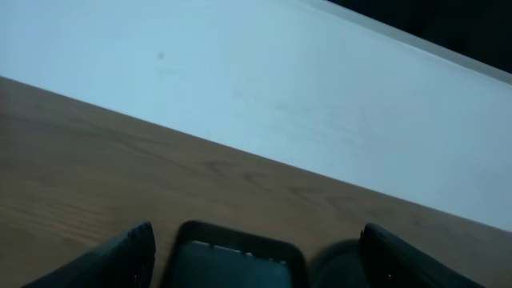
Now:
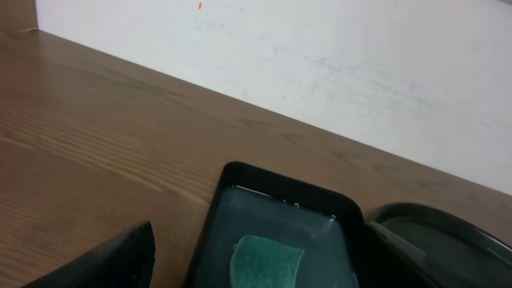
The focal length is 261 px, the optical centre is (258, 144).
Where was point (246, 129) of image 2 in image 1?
[207, 173]
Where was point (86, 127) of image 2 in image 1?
[47, 190]
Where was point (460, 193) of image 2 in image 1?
[406, 218]
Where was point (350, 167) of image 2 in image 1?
[306, 204]
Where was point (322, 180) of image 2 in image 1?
[278, 222]
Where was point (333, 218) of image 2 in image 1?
[282, 264]
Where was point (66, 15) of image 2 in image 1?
[26, 62]
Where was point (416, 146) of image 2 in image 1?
[368, 176]
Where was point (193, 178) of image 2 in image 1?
hidden
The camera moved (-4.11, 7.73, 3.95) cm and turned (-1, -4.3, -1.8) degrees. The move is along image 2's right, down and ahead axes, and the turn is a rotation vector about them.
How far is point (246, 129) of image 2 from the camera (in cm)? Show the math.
In image 1: (207, 173)
Lens distortion: small
Without the rotation = (207, 173) rotated by (1, 4.3, 1.8) degrees = (226, 167)
Parallax in y = 167 - 129 = 38 px
Pixels from centre = 167 - 144 = 23 px
Depth = (focal length × move down - pixels from centre × move ahead) / parallax = (261 × 7.73 - 23 × 3.95) / 38 = (2017.53 - 90.85) / 38 = 1926.68 / 38 = 50.7 cm
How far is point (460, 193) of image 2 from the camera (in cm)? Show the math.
In image 1: (406, 218)
Lens distortion: small
Without the rotation = (406, 218) rotated by (1, 4.3, 1.8) degrees = (430, 222)
Parallax in x = 430 - 460 = -30 px
Pixels from centre = 430 - 258 = 172 px
Depth = (focal length × move right - pixels from centre × move ahead) / parallax = (261 × (-4.11) - 172 × 3.95) / (-30) = (-1072.71 - 679.4) / (-30) = -1752.11 / (-30) = 58.4 cm
